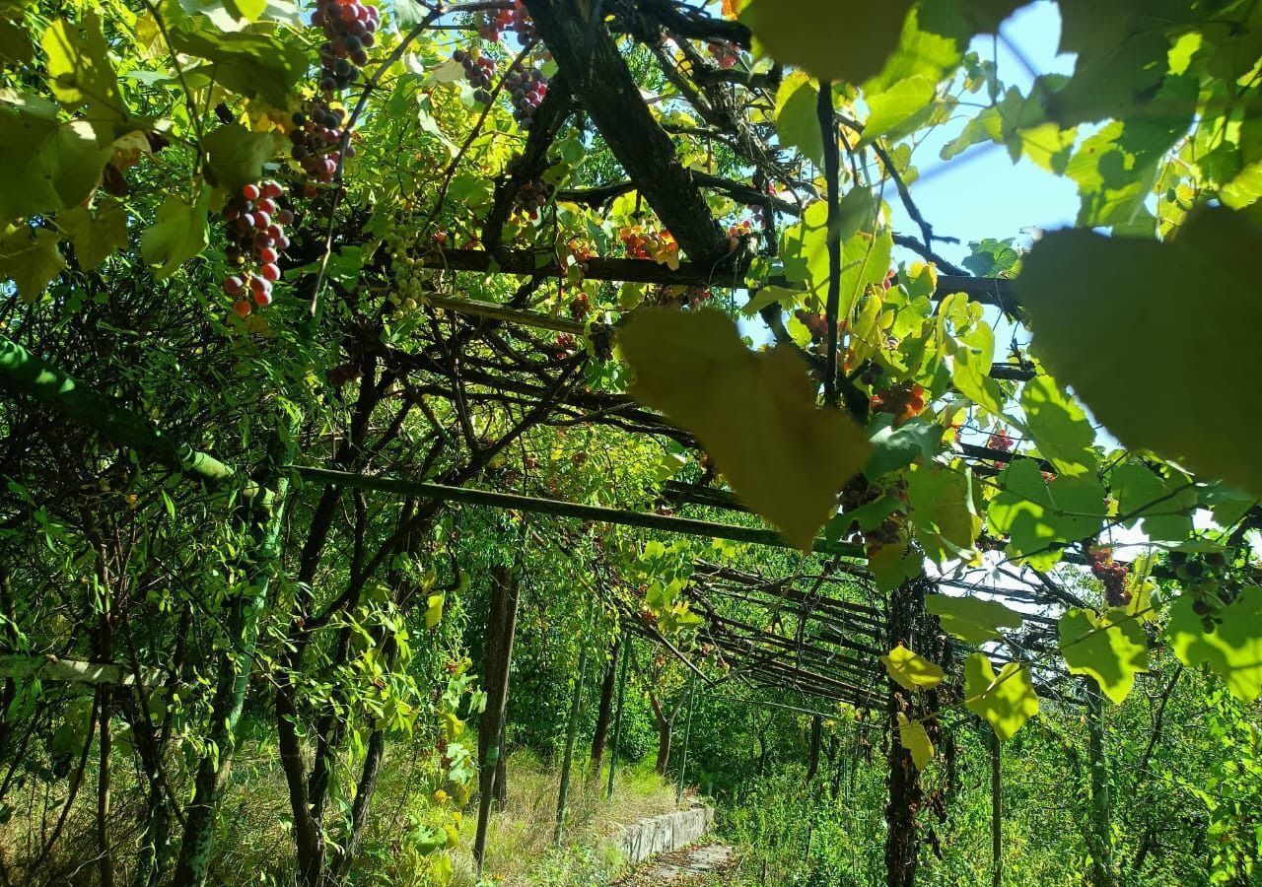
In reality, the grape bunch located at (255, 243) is 6.5 centimeters wide.
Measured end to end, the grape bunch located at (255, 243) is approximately 15.0 centimeters.
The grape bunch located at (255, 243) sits 100.5 centimeters from the camera.
